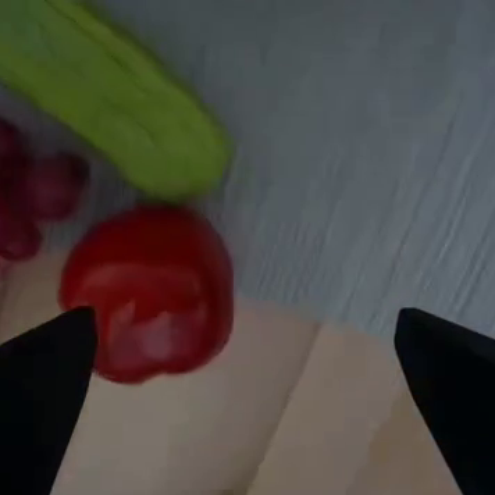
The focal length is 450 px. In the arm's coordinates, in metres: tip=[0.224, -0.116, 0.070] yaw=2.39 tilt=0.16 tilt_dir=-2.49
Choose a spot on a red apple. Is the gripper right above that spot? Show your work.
Red apple: at (149, 292)
Spot straight below the gripper: (235, 263)
Offset right in the image ≈ -0.030 m
Offset up in the image ≈ -0.001 m
Image right, in the arm's axes = (cos(yaw), sin(yaw)) = (cos(2.39), sin(2.39)) = (-0.731, 0.683)
Image up, in the arm's axes = (-sin(yaw), cos(yaw)) = (-0.683, -0.731)
Move = offset right × image right + offset up × image up = -0.030 × (-0.731, 0.683) + (-0.001) × (-0.683, -0.731) = (0.023, -0.020) m
Target = tip + move = (0.224, -0.116) + (0.023, -0.020) = (0.247, -0.136) m
Length of the move = √(0.023² + (-0.020)²) = 0.030 m
Lined up (within 0.02 m)? 0.030 ≥ 0.02, so no
